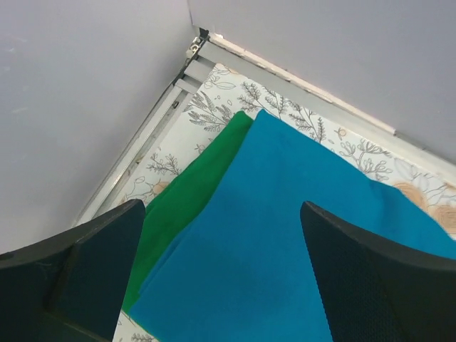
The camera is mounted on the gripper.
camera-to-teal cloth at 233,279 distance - 22 centimetres
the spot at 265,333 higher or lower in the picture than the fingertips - Lower
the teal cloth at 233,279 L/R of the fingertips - Right
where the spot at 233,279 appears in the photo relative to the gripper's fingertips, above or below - Below
